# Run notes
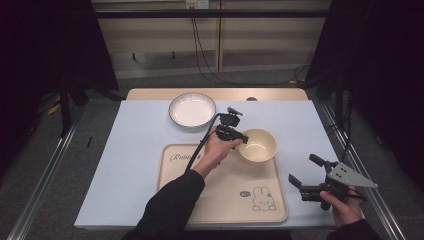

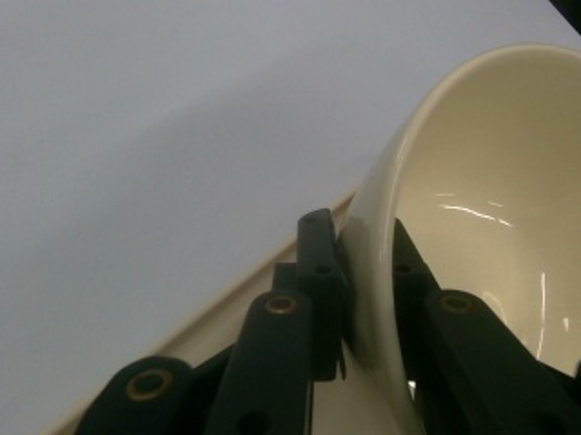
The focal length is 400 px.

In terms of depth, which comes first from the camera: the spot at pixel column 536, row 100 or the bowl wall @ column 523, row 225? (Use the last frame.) the spot at pixel column 536, row 100
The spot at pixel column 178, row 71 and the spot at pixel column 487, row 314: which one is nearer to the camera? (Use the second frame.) the spot at pixel column 487, row 314
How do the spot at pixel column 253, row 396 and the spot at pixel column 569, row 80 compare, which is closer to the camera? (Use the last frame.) the spot at pixel column 253, row 396
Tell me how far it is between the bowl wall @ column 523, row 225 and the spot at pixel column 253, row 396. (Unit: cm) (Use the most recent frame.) ~12.3 cm
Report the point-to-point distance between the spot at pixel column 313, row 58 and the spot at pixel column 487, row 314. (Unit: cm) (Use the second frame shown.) ~15.4 cm
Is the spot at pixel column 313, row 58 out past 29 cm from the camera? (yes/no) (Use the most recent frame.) no
